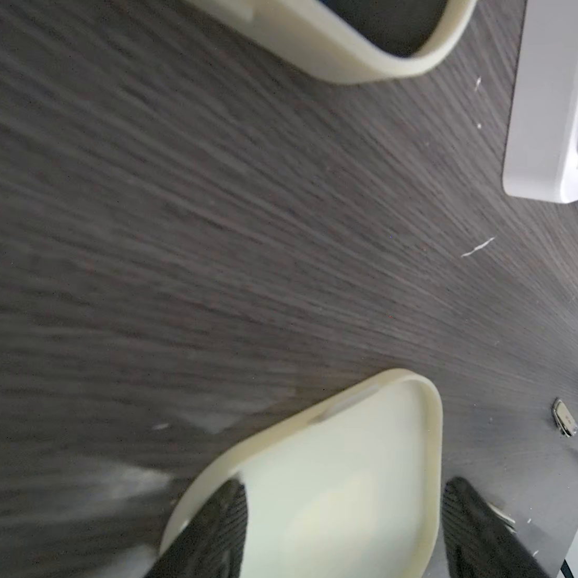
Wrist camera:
Please report the distance between the lens and the lid seen at (336, 473).
11.8 centimeters
Does the hand's line of travel pass the lid seen at (336, 473) at a distance of 3 centimeters or less?
Yes
